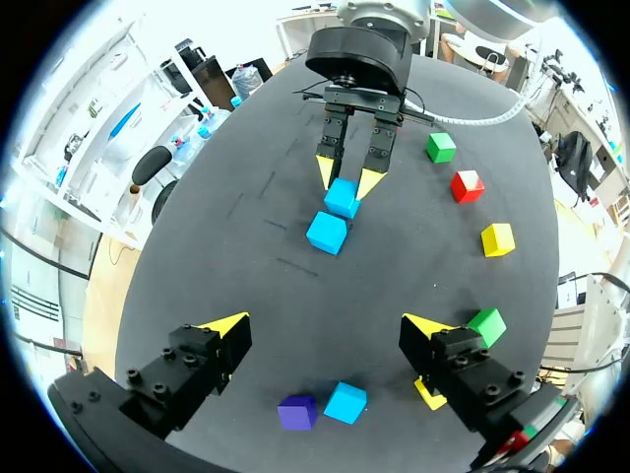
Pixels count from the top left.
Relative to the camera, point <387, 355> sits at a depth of 0.180 m.
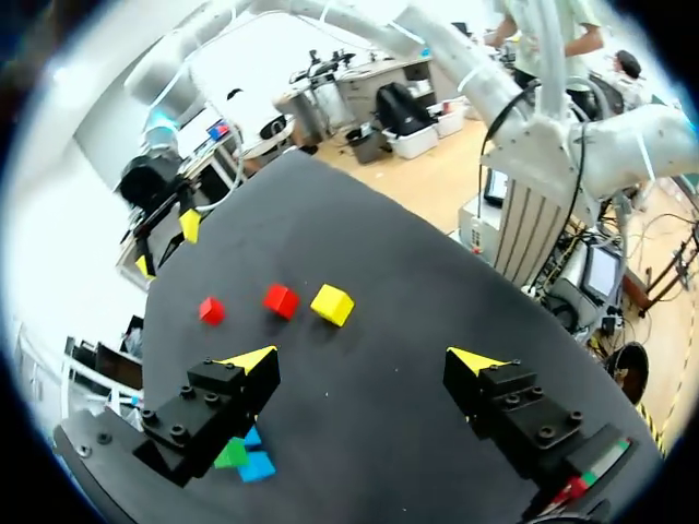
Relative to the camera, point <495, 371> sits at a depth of 0.067 m.
